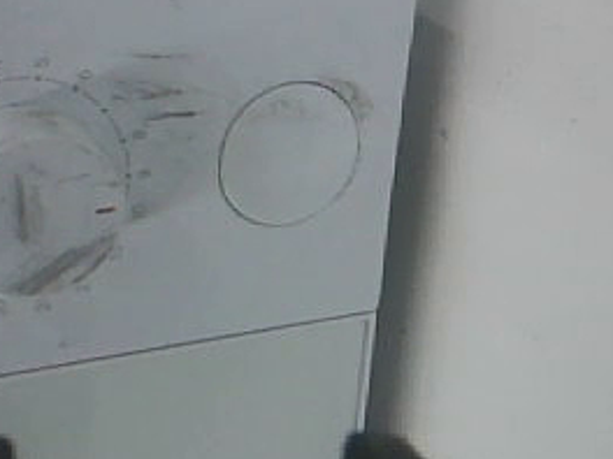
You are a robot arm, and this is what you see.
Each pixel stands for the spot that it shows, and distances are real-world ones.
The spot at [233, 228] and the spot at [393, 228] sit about 6 centimetres from each other.
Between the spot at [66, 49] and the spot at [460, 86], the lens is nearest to the spot at [66, 49].
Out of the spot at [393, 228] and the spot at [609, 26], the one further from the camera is the spot at [393, 228].
